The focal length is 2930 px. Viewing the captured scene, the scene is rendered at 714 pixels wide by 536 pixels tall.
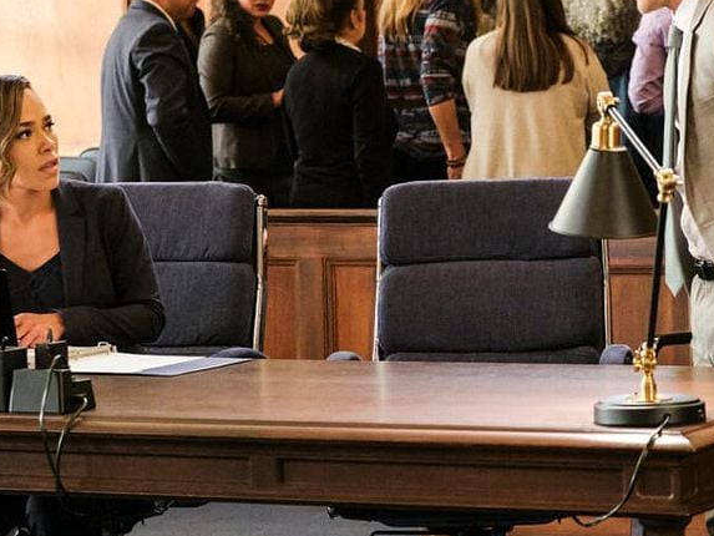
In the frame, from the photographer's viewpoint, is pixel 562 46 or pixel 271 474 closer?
pixel 271 474

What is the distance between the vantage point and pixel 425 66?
8995mm

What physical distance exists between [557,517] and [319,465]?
0.37m

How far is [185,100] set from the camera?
8781 mm

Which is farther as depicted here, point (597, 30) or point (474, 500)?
point (597, 30)

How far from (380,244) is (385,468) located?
2.57m

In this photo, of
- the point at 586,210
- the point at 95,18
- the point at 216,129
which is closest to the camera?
the point at 586,210

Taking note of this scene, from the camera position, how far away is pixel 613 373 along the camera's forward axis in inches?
199

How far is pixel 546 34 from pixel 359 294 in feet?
3.34

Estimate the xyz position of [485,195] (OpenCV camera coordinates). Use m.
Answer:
(0.29, -0.17, 6.69)

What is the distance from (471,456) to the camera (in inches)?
162

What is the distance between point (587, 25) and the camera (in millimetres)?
9620

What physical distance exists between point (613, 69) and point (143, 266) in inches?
152

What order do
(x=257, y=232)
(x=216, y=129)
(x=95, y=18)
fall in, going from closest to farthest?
(x=257, y=232) < (x=216, y=129) < (x=95, y=18)

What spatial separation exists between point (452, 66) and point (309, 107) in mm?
507

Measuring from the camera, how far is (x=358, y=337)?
26.3 ft

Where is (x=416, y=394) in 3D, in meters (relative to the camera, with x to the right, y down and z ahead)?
(0.10, 0.20, 4.70)

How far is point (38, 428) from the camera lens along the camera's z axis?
14.7 feet

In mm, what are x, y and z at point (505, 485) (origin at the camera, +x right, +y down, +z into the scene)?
(207, 304, 4094)

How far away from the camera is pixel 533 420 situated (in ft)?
13.8

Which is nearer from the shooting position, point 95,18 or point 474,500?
point 474,500

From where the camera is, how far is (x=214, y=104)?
31.2 feet

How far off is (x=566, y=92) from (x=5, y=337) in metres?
3.76
